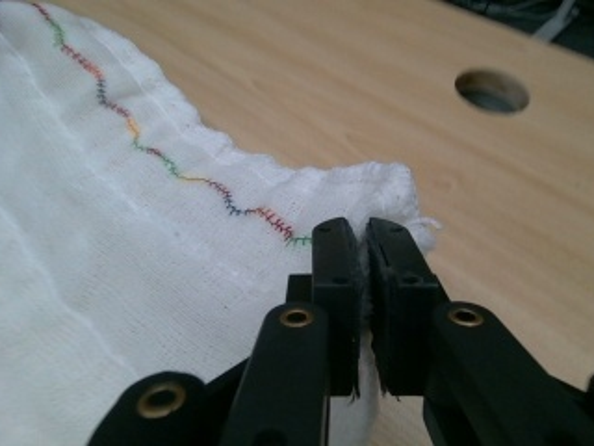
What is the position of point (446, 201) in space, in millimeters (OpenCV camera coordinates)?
(79, -11, 207)

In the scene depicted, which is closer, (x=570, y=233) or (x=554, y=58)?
(x=570, y=233)

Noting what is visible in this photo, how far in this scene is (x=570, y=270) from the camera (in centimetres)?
18.3

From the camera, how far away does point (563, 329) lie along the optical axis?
0.166 m

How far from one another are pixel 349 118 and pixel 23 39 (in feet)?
0.570

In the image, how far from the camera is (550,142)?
0.234 metres

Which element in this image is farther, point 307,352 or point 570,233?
point 570,233

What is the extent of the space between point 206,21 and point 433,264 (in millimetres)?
252

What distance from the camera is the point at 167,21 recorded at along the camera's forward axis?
311 millimetres

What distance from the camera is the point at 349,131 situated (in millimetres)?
239

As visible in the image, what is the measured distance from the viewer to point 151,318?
14.7 cm

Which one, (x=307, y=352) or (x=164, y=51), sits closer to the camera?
(x=307, y=352)

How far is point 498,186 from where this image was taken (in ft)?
0.699

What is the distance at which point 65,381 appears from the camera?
0.466ft

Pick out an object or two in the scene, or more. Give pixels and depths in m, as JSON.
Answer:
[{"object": "cloth", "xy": [99, 279], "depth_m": 0.167}]

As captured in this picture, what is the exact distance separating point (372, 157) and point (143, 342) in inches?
5.87

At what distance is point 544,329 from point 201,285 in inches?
5.66

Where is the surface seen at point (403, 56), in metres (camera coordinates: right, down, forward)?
(0.077, -0.120, 0.285)
